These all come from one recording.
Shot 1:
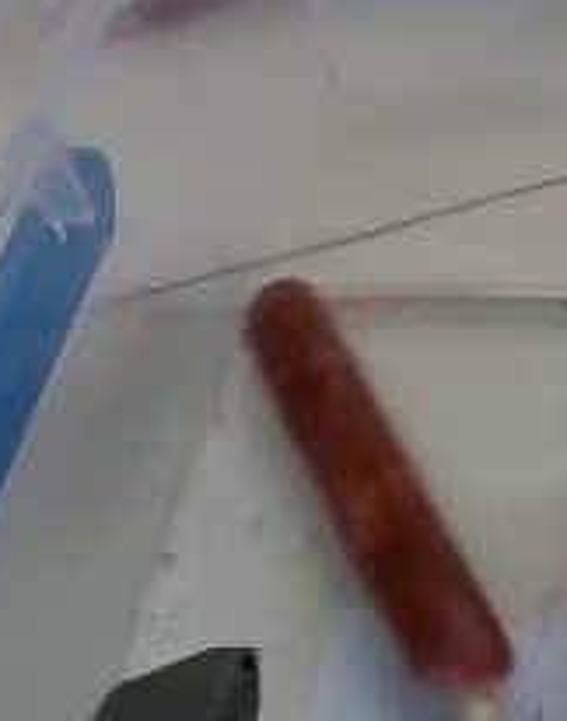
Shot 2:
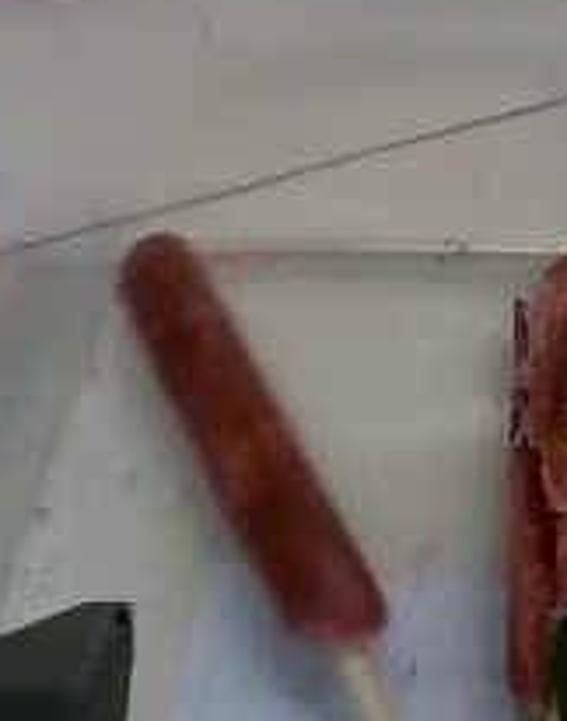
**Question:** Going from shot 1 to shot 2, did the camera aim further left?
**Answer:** no

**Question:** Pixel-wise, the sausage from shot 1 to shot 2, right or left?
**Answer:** left

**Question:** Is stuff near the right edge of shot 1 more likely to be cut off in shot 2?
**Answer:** no

